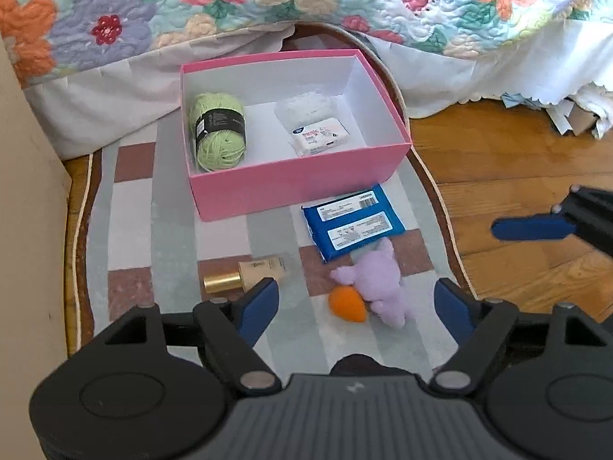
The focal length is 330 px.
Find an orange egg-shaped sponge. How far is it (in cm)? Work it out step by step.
Location: (346, 302)
Edge pixels: (328, 303), (364, 303)
Apparent size = 364 - 328 = 36 px
Physical size ≈ 4.1 cm
Depth = focal length * physical size / apparent size = 330 * 4.1 / 36 = 37.6 cm
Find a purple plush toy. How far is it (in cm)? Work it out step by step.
Location: (375, 276)
Edge pixels: (360, 258), (403, 325)
Apparent size = sqrt((403 - 360)^2 + (325 - 258)^2) = 80 px
Physical size ≈ 9.6 cm
Depth = focal length * physical size / apparent size = 330 * 9.6 / 80 = 39.6 cm
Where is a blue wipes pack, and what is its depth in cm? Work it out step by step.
Location: (343, 225)
Edge pixels: (344, 197), (363, 246)
Apparent size = sqrt((363 - 344)^2 + (246 - 197)^2) = 53 px
Physical size ≈ 7.1 cm
Depth = focal length * physical size / apparent size = 330 * 7.1 / 53 = 44.2 cm
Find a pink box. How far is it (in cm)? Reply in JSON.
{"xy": [272, 177], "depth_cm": 36.2}
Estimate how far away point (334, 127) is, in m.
0.50
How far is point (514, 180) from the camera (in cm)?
61.1
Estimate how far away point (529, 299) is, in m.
0.48
